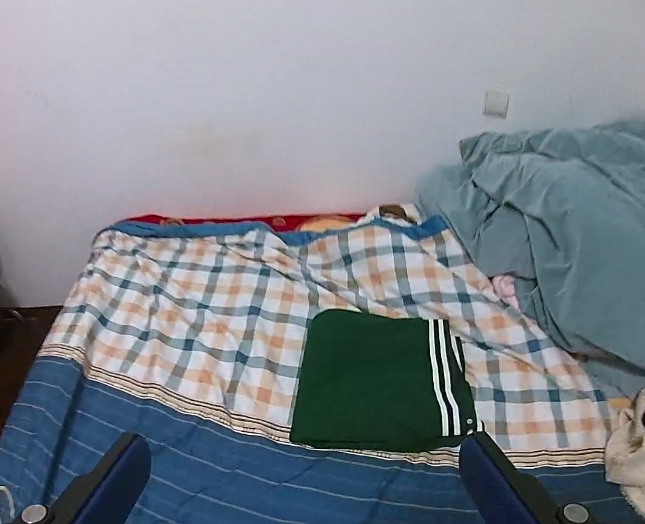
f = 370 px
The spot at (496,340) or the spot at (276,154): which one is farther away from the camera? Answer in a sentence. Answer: The spot at (276,154) is deeper.
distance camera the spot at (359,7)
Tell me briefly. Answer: Maybe 0.798m.
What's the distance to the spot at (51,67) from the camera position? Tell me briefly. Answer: Somewhere near 0.820m.
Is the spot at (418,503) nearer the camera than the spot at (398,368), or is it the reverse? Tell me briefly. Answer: Going with the spot at (418,503).
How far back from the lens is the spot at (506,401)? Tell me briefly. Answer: About 0.617m from the camera.
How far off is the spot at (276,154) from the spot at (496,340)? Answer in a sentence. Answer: It's about 0.772m.
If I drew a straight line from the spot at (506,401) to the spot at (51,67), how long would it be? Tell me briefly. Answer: About 1.499m, straight-line.
